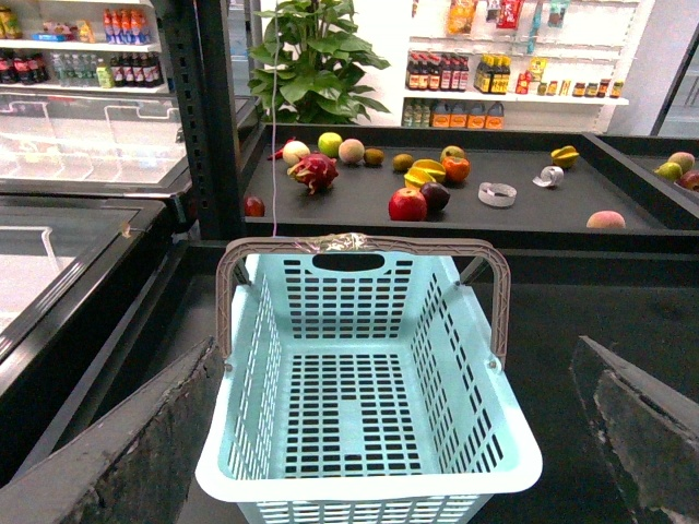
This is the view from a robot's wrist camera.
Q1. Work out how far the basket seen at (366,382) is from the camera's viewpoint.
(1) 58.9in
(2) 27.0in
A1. (2) 27.0in

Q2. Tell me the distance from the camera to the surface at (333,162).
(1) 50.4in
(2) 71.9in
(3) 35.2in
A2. (1) 50.4in

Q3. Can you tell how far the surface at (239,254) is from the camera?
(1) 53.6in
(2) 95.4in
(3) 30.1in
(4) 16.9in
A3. (4) 16.9in

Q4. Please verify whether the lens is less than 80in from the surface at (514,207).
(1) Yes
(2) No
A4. (1) Yes

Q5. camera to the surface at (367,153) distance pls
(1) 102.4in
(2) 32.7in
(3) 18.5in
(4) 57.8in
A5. (4) 57.8in

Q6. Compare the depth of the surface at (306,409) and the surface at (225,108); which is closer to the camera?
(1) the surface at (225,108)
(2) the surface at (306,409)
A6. (2) the surface at (306,409)

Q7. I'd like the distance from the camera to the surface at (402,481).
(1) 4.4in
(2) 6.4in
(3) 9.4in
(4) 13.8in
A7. (4) 13.8in

